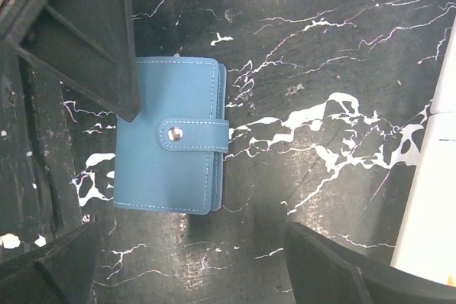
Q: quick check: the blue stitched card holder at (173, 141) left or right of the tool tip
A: left
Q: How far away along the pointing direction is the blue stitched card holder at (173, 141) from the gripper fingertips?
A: about 3.2 inches
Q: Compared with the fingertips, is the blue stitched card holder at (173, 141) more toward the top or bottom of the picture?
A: top
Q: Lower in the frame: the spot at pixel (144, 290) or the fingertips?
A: the spot at pixel (144, 290)
